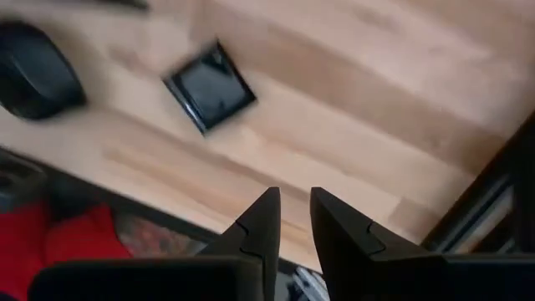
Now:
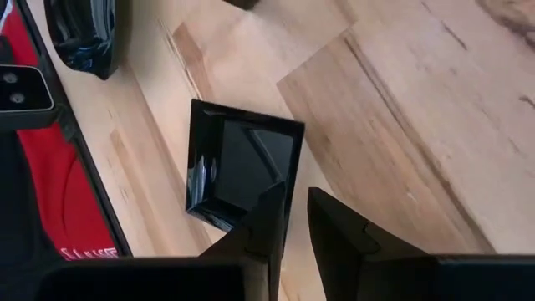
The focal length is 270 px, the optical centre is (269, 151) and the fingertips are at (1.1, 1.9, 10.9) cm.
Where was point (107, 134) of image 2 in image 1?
[100, 156]
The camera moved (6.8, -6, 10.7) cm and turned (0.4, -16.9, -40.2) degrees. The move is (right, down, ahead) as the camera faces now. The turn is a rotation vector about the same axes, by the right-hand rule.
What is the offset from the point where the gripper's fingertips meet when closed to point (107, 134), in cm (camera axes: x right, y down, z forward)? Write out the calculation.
Same point in image 1: (100, 156)
Lens distortion: small
Without the rotation = (100, 156) rotated by (-0.4, 16.9, 40.2) degrees = (221, 84)
Shift in x = 221 - 107 = 114 px
Pixels from centre = 221 - 269 = -48 px
Depth = (focal length × move right - pixels from centre × move ahead) / shift = (270 × 6.8 - (-48) × 10.7) / 114 = (1836 - (-513.6)) / 114 = 2349.6 / 114 = 20.6 cm
Right of the camera = (x - centre x) × depth / focal length = (107 - 269) × 20.6 / 270 = -12.4 cm
Down from the camera = (y - centre y) × depth / focal length = (134 - 151) × 20.6 / 270 = -1.3 cm
From the fingertips = (right, down, depth) - fingertips = (-12.4, -1.3, 20.6) - (1.1, 1.9, 10.9) = (-13.5, -3.2, 9.7) cm
Between the fingers? no
